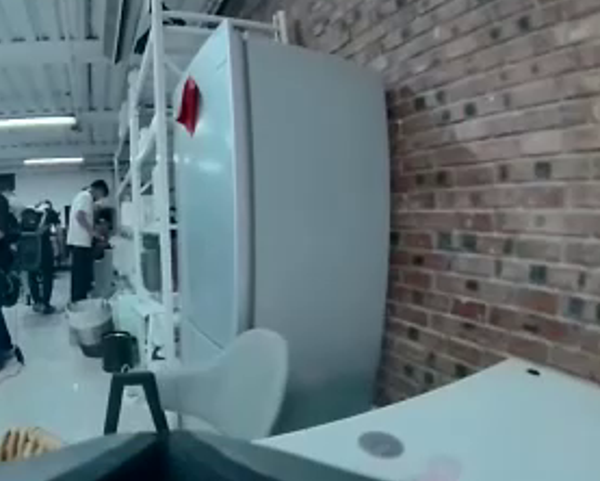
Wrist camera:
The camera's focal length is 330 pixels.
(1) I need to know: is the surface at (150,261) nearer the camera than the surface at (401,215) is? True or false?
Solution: False.
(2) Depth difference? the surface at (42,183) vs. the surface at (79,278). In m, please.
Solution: Compared with the surface at (79,278), the surface at (42,183) is farther from the lens by 0.90 m.
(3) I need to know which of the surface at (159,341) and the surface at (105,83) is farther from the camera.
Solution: Of the surface at (159,341) and the surface at (105,83), the one farther from the camera is the surface at (105,83).
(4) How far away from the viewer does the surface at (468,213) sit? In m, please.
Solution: The surface at (468,213) sits 0.99 m from the camera.
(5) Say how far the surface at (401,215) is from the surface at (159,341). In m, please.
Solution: Going straight from the surface at (401,215) to the surface at (159,341) covers 1.50 m.
